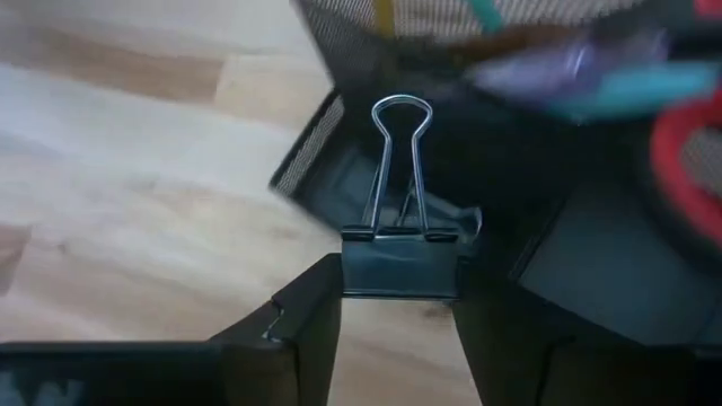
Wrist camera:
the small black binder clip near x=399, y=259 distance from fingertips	0.8 centimeters
